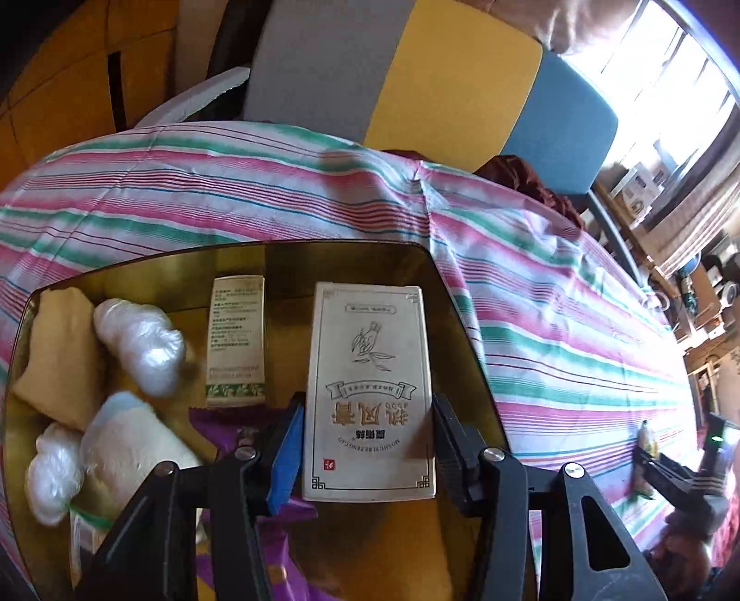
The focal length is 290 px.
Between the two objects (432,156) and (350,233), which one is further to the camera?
(432,156)

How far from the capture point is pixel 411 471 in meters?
0.098

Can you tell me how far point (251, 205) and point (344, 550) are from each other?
0.862 ft

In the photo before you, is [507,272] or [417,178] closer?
[507,272]

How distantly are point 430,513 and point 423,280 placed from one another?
0.463 ft

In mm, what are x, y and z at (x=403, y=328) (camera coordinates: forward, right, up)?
(125, 16, -2)

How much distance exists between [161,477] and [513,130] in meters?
0.924

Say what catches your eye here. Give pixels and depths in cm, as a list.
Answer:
- purple wrapper (222, 430): 11.3 cm
- golden tray (296, 264): 15.6 cm
- small green-and-white box (235, 332): 13.2 cm
- beige flat box (370, 360): 11.6 cm
- striped cloth (532, 301): 24.9 cm

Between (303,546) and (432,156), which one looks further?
(432,156)

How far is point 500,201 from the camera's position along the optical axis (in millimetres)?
349

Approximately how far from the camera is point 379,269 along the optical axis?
173 millimetres

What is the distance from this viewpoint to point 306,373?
0.535ft

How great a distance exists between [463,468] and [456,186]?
1.272 feet

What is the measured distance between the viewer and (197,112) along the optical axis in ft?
1.342

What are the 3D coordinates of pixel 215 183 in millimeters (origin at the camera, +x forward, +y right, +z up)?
(220, -146, 134)

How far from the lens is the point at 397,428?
0.344ft

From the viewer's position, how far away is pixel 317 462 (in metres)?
0.095

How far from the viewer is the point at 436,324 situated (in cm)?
15.8
